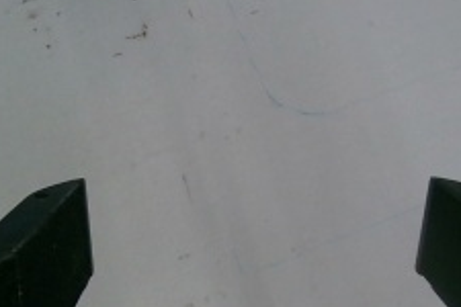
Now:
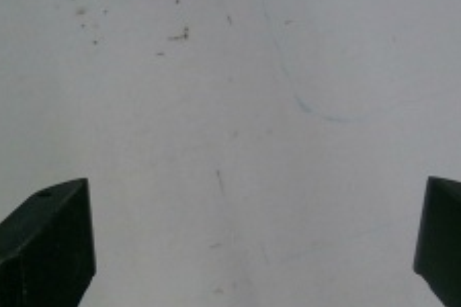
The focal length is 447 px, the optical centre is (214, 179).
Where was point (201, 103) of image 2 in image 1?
[164, 104]
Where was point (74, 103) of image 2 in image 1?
[28, 111]
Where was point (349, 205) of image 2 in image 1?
[329, 206]
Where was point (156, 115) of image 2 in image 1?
[116, 119]
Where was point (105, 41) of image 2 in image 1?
[59, 45]
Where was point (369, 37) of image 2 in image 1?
[344, 23]
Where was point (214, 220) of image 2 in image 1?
[181, 228]
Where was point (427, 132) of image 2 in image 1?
[412, 121]
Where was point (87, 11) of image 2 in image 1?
[39, 14]
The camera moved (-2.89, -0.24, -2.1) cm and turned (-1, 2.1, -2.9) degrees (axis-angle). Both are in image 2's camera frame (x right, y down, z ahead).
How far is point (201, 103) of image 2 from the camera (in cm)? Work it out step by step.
In image 1: (164, 104)
Lens distortion: small
Corrected for the turn = (164, 104) rotated by (1, -2.1, 2.9) degrees = (151, 93)
Disparity in x = 151 - 201 = -50 px
Pixels from centre = 151 - 214 = -63 px
Depth = (focal length * move right - pixels from centre * move ahead) / disparity = (447 * (-2.89) - (-63) * (-2.1)) / (-50) = (-1291.83 - 132.3) / (-50) = -1424.13 / (-50) = 28.5 cm
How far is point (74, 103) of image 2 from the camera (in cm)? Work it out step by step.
In image 1: (28, 111)
Lens distortion: small
Corrected for the turn = (28, 111) rotated by (1, -2.1, 2.9) degrees = (12, 92)
Disparity in x = 12 - 74 = -62 px
Pixels from centre = 12 - 214 = -202 px
Depth = (focal length * move right - pixels from centre * move ahead) / disparity = (447 * (-2.89) - (-202) * (-2.1)) / (-62) = (-1291.83 - 424.2) / (-62) = -1716.03 / (-62) = 27.7 cm
